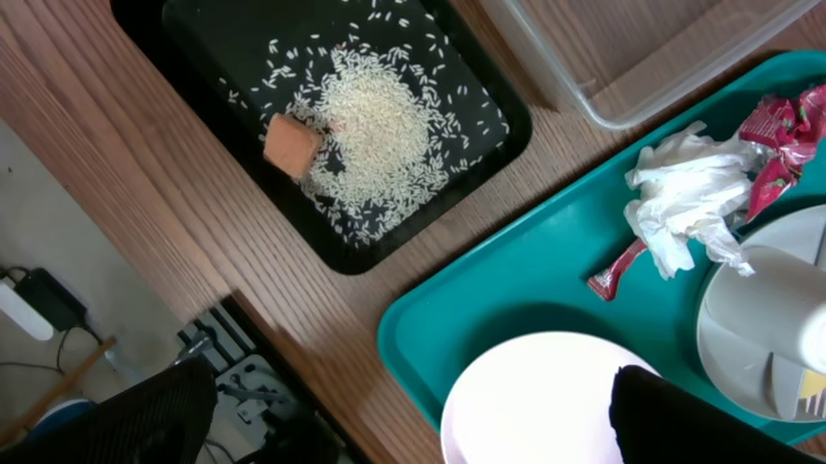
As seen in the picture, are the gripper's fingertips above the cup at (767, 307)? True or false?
False
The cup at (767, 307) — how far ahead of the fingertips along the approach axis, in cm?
16.7 centimetres
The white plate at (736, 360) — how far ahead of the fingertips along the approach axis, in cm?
20.1 centimetres
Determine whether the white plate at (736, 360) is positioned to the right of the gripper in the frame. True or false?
True
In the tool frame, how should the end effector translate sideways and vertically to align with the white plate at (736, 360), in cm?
Right by 27.6 centimetres; down by 18.2 centimetres
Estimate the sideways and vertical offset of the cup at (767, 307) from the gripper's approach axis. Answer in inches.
Right by 9.7 inches; down by 4.0 inches
